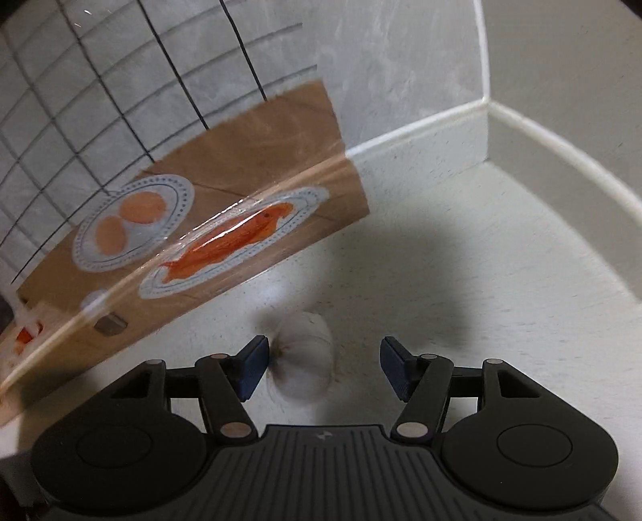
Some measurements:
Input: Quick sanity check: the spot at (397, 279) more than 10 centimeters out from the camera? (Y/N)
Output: Y
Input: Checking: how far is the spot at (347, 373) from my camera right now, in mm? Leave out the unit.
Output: 177
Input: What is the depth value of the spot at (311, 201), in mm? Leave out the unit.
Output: 216
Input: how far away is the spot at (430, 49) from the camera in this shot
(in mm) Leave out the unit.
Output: 166
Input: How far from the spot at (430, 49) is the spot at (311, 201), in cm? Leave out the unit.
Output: 15
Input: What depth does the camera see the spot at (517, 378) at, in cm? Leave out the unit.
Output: 7
